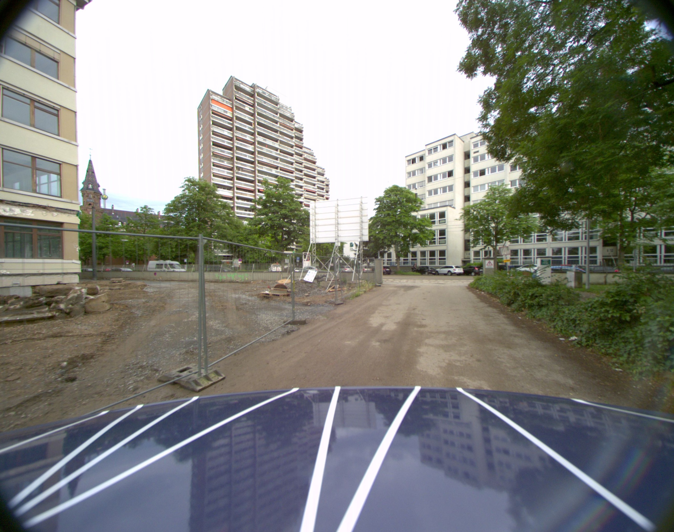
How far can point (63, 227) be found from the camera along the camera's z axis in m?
16.5

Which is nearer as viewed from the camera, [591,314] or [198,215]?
[591,314]

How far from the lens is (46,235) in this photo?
1577 cm

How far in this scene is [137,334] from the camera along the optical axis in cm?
632

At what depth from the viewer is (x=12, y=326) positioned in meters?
6.15

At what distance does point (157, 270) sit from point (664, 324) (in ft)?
134

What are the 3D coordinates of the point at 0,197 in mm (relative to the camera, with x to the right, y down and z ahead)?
(-19845, -4160, 13890)

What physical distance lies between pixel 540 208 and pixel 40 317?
15125 millimetres

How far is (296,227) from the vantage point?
25.6 m

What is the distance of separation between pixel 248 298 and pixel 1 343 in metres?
7.58

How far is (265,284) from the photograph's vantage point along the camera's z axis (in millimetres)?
19447

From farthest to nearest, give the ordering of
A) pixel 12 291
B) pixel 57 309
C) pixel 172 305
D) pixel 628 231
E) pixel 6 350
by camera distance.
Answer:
pixel 628 231 → pixel 12 291 → pixel 172 305 → pixel 57 309 → pixel 6 350

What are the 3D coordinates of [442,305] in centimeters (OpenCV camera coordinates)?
(419, 149, 951)

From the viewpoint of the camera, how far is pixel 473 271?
33.4 m

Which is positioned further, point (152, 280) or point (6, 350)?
point (152, 280)

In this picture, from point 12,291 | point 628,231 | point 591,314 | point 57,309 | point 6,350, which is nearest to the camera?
point 591,314

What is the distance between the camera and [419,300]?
429 inches

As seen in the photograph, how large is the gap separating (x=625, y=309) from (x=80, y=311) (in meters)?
12.7

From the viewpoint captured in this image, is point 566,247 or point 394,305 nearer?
point 394,305

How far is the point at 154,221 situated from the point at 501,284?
138ft

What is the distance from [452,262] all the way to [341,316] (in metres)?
40.0

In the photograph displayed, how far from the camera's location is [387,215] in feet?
121

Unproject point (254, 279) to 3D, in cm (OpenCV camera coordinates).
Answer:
(-797, 107, 2263)
